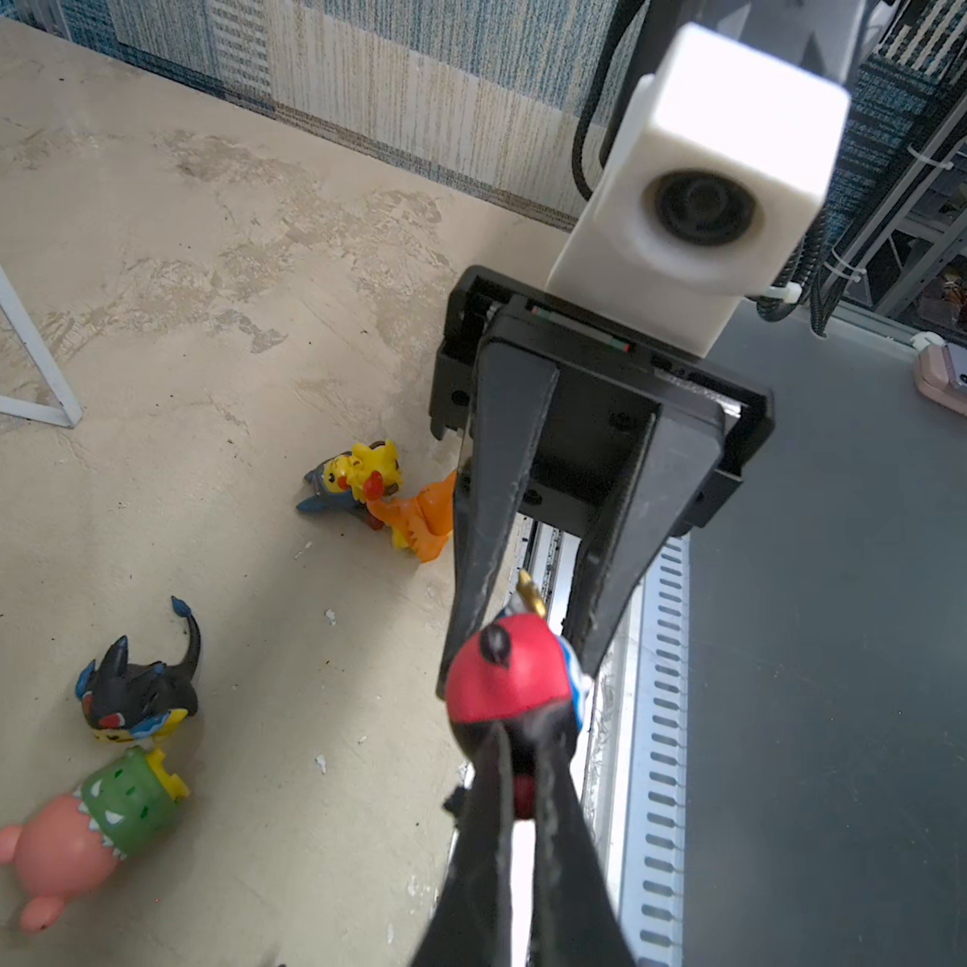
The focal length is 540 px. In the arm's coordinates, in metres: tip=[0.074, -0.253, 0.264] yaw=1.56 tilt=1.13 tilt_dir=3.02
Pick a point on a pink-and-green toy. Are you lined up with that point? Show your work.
Pink-and-green toy: pixel (84, 828)
Going straight down, the gripper lands at: (422, 867)
Gap right in the picture ≈ -0.152 m
Gap up in the picture ≈ 0.010 m
Picture right, in the arm's axes = (cos(yaw), sin(yaw)) = (cos(1.56), sin(1.56)) = (0.011, 1.000)
Picture up, in the arm's axes = (-sin(yaw), cos(yaw)) = (-1.000, 0.011)
Move = gap right · picture right + gap up · picture up = -0.152 · (0.011, 1.000) + 0.010 · (-1.000, 0.011) = (-0.012, -0.152) m
Target = tip + move = (0.074, -0.253) + (-0.012, -0.152) = (0.062, -0.405) m
Length of the move = √((-0.012)² + (-0.152)²) = 0.152 m
Lined up (within 0.02 m)? 0.152 ≥ 0.02, so no
